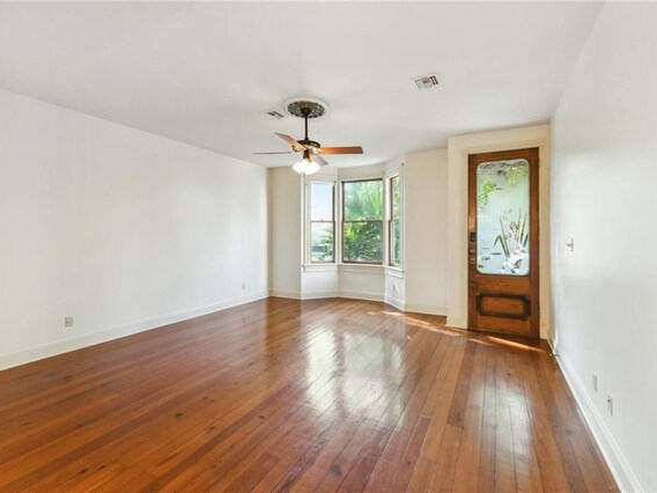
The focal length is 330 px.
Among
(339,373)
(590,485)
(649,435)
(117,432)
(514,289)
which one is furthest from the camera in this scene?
(514,289)

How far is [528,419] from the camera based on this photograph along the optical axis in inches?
91.3

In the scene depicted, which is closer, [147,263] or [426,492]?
[426,492]

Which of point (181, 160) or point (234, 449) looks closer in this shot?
point (234, 449)

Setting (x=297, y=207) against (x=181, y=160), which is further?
(x=297, y=207)

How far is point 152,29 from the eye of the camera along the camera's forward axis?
2340 mm

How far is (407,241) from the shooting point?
561 cm

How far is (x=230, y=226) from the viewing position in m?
6.25

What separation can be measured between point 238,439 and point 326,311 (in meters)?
3.64

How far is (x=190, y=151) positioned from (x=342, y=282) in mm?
3841

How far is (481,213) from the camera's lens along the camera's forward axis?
446 centimetres

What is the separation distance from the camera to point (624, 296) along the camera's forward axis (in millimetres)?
1690

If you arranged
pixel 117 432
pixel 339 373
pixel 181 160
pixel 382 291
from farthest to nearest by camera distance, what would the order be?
pixel 382 291, pixel 181 160, pixel 339 373, pixel 117 432

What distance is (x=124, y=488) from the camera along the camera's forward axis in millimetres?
1781

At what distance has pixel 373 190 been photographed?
22.1 feet

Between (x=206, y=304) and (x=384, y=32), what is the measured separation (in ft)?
16.3

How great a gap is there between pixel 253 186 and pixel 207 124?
2470 mm

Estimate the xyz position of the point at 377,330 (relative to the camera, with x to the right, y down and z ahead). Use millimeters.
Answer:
(706, 1191, 4636)

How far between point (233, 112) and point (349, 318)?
341 centimetres

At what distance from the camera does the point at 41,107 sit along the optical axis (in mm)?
3692

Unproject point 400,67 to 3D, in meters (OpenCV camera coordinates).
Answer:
(0.61, -1.50, 2.74)

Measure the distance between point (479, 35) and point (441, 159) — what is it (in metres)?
3.13

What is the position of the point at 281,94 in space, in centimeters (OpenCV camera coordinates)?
(-46, -151, 329)
